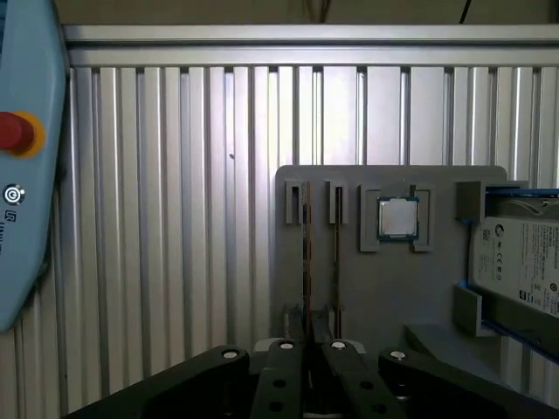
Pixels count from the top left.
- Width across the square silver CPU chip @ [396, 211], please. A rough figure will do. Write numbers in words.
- Three centimetres
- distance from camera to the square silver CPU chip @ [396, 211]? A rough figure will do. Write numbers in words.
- Twenty-nine centimetres
